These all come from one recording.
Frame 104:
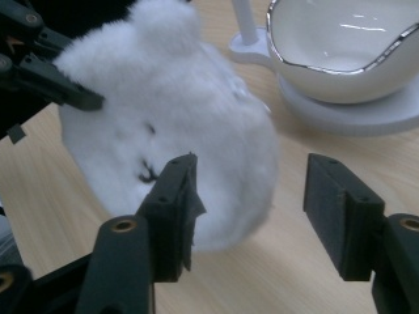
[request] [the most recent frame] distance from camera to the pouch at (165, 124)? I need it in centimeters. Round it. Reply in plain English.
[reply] Around 15cm.
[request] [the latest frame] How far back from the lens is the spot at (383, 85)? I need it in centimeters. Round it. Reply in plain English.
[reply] Around 20cm.
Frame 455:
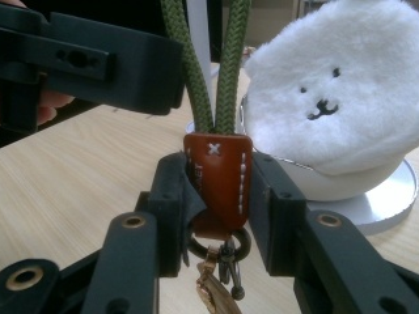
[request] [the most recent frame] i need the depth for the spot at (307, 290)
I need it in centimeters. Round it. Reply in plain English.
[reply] Around 7cm.
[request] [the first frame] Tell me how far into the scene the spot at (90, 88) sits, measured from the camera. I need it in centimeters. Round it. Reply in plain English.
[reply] Close to 15cm.
